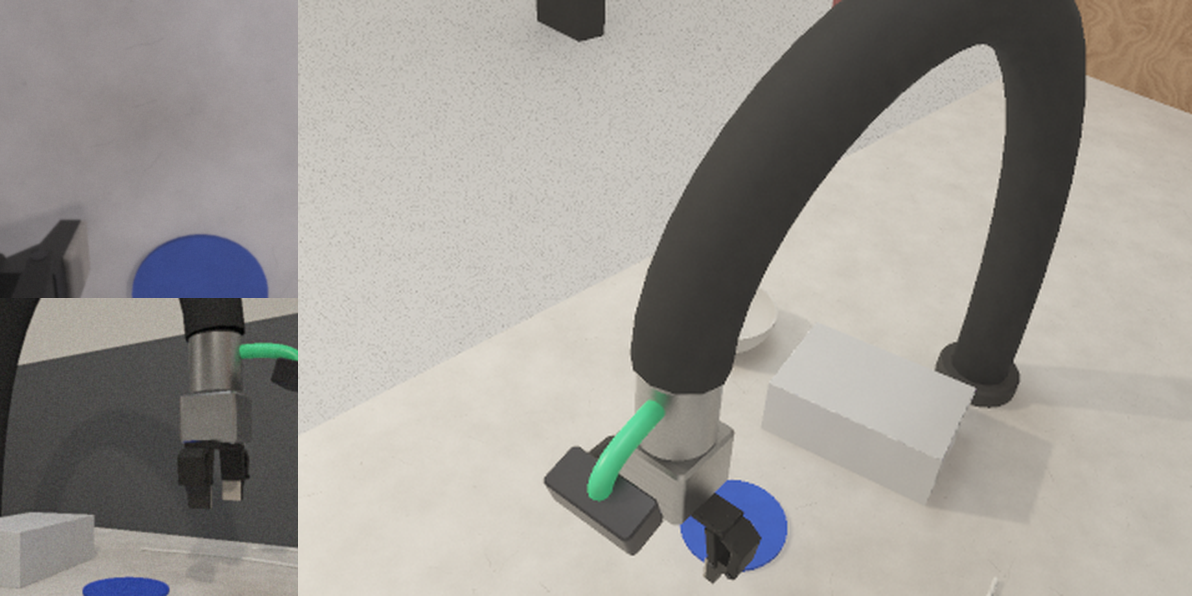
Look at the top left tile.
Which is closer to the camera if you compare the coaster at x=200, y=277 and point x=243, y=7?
Point x=243, y=7, I think.
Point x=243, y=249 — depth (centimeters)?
It's 23.4 centimeters away.
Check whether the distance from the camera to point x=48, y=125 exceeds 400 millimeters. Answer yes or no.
no
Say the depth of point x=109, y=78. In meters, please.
Its depth is about 0.209 meters.
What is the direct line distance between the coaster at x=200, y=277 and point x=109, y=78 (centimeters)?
Estimated: 14.6 centimeters.
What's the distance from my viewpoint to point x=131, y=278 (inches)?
10.0 inches, roughly.
